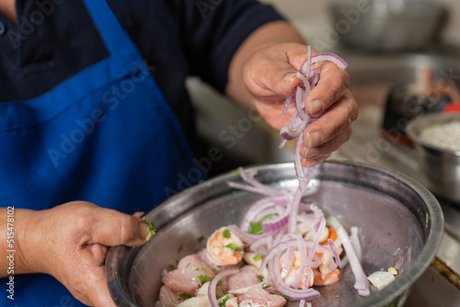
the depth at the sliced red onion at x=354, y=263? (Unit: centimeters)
Depth: 68cm.
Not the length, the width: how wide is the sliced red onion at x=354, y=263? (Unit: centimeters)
Somewhere near 1cm.
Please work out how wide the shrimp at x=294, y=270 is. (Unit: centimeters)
That'd be about 3cm.
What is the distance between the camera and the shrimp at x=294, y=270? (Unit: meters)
Around 0.66m.
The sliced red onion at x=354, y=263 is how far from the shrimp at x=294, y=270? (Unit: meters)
Around 0.06m, point to point.
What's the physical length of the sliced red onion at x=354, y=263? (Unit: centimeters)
7cm.
